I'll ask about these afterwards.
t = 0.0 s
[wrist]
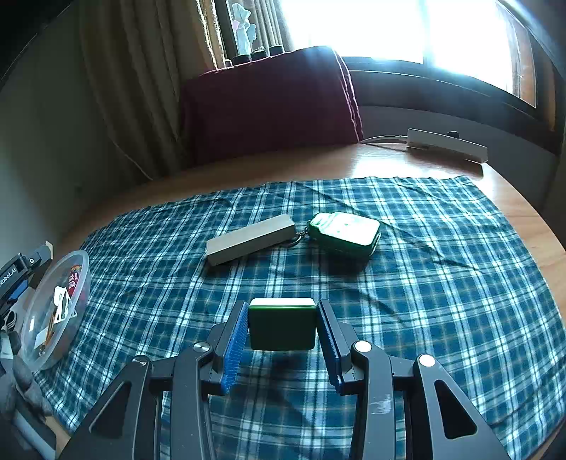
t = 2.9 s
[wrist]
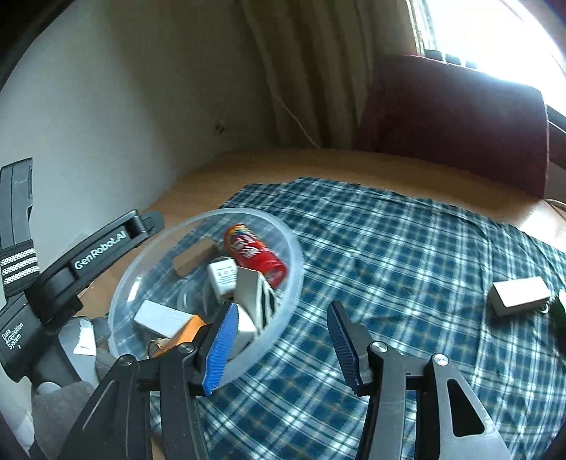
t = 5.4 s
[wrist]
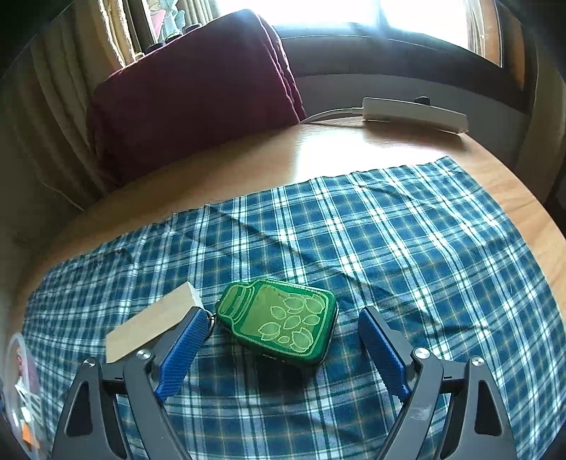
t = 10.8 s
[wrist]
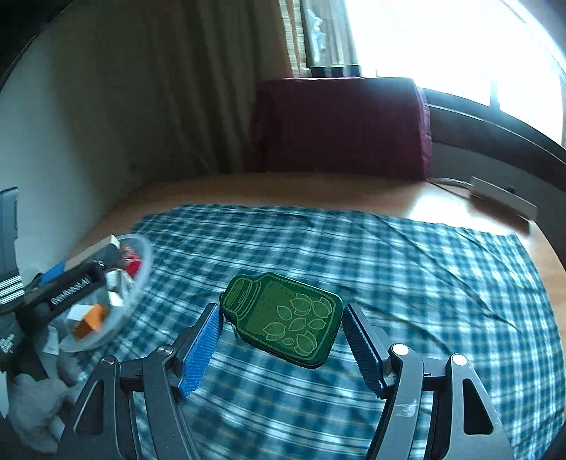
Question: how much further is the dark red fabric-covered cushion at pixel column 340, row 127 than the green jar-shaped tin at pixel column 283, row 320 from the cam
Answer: Roughly 0.329 m

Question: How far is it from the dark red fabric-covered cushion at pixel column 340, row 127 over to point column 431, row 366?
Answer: Roughly 0.497 m

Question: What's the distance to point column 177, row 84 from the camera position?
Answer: Roughly 0.536 m

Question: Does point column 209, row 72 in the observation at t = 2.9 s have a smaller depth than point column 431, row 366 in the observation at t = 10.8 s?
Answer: No

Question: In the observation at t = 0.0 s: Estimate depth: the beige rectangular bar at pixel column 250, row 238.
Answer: Roughly 0.202 m

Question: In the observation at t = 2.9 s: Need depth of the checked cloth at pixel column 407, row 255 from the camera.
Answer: Roughly 0.194 m

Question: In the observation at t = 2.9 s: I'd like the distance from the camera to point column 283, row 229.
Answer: Roughly 0.211 m

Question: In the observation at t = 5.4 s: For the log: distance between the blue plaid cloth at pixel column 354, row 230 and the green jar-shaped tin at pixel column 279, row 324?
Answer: Roughly 0.094 m

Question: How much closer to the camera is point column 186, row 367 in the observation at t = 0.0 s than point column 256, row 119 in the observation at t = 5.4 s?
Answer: 0.252 m

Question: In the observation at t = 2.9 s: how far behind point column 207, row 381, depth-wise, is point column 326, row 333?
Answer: Roughly 0.095 m

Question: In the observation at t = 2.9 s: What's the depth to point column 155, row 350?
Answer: Roughly 0.150 m

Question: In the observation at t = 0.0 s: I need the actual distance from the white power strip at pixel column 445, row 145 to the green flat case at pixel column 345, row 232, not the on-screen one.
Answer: Roughly 0.354 m

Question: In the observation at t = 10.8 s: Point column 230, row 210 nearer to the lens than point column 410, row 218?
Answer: No

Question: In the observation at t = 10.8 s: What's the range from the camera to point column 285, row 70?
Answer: Roughly 0.443 m

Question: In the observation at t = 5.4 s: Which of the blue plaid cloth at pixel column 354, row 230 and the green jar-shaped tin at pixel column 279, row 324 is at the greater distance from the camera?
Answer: The blue plaid cloth

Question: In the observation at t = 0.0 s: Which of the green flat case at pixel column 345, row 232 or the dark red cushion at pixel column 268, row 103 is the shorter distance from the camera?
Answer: The green flat case

